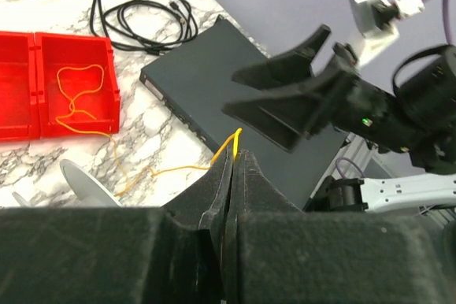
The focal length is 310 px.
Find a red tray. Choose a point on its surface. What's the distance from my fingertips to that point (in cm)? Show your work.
Where the fingertips would meet: pixel (237, 157), depth ≈ 14.9 cm
Red tray: pixel (16, 91), depth ≈ 54.1 cm
Ahead = object depth - fingertip depth = 54.1 - 14.9 = 39.2 cm
Right of the fingertips ≈ -40.9 cm
Down from the fingertips ≈ -6.7 cm
Distance = sqrt(ahead^2 + right^2 + down^2) = sqrt(39.2^2 + (-40.9)^2 + (-6.7)^2) = 57.0 cm
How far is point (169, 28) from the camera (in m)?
0.77
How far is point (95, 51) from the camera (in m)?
0.60
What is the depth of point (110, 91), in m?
0.56
